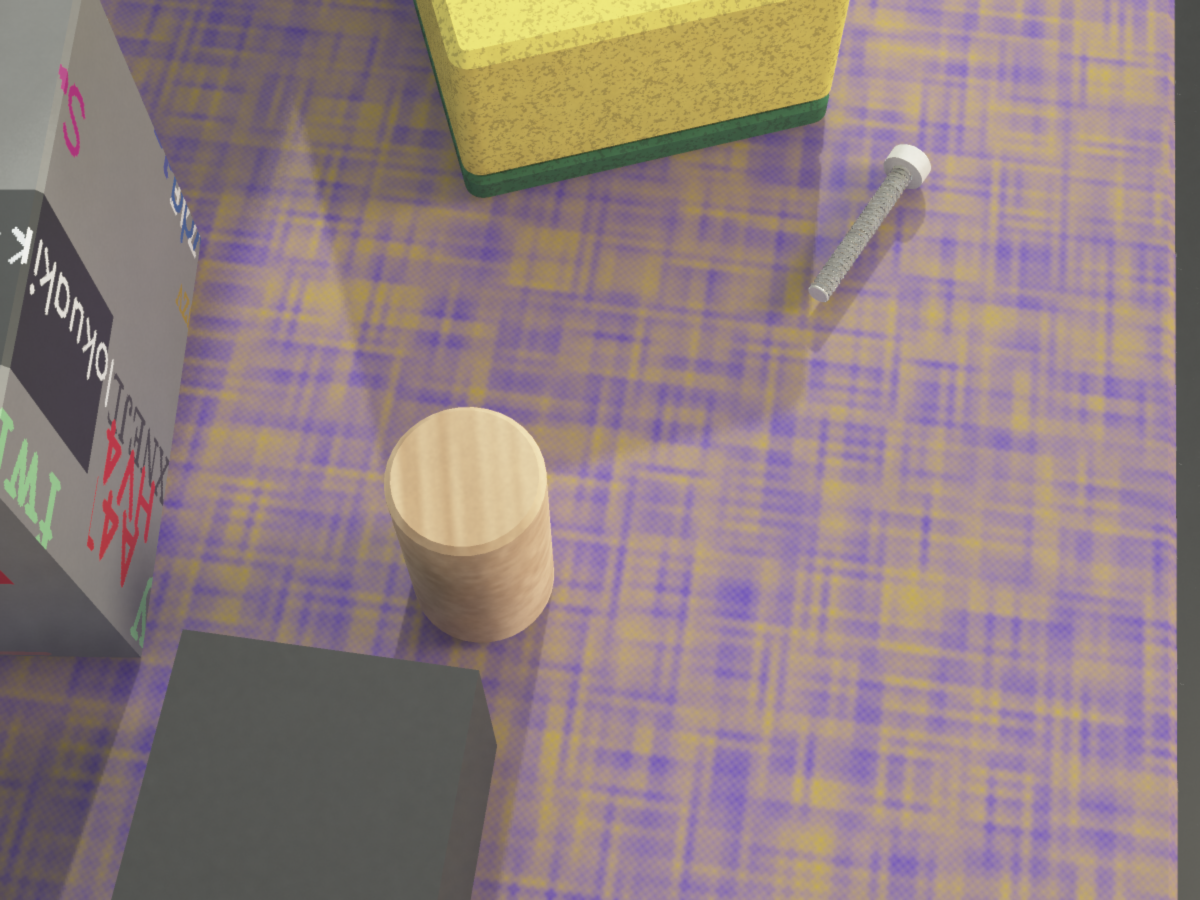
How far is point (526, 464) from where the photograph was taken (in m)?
0.215

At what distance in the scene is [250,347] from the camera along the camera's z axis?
267 millimetres

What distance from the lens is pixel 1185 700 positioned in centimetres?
115.3

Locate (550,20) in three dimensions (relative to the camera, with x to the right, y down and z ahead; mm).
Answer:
(-8, -67, 247)

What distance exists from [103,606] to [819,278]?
126 millimetres

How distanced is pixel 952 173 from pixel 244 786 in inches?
6.46

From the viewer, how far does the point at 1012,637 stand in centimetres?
24.6

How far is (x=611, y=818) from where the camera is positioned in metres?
0.234

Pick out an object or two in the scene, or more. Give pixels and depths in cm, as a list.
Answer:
- bolt (899, 177): 27.5 cm

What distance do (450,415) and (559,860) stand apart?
0.222 ft

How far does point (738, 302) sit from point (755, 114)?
0.035 metres

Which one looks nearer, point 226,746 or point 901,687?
point 226,746

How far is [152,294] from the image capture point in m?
0.247

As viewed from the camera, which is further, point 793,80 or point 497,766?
point 793,80

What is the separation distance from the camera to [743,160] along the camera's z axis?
283 mm

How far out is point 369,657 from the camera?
0.204 meters

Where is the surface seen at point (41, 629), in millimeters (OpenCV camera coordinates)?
(-82, 26, 232)

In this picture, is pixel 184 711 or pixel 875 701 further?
pixel 875 701
